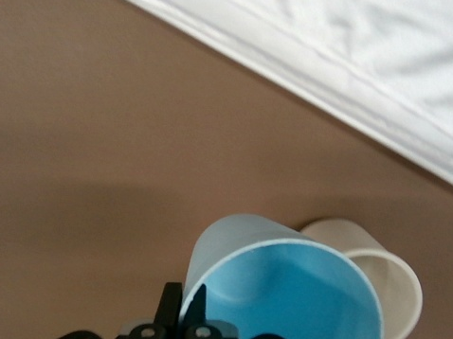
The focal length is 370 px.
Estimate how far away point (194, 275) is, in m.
0.145
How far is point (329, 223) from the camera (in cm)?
34.8
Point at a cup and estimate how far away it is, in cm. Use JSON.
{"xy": [395, 281], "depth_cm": 29.8}
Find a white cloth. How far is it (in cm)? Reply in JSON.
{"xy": [387, 35], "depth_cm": 31.6}
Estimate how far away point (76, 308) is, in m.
0.391
